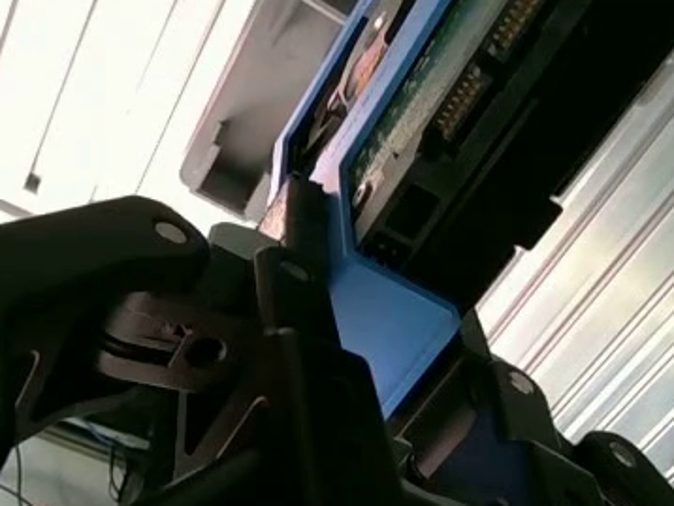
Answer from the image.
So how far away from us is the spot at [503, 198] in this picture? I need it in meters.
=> 0.13 m.
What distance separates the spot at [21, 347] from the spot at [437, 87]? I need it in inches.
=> 3 in.
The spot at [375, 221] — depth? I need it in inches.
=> 5 in.
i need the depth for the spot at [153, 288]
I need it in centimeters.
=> 10 cm.
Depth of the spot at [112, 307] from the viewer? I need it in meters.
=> 0.10 m.
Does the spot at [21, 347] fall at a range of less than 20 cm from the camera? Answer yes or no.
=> Yes.
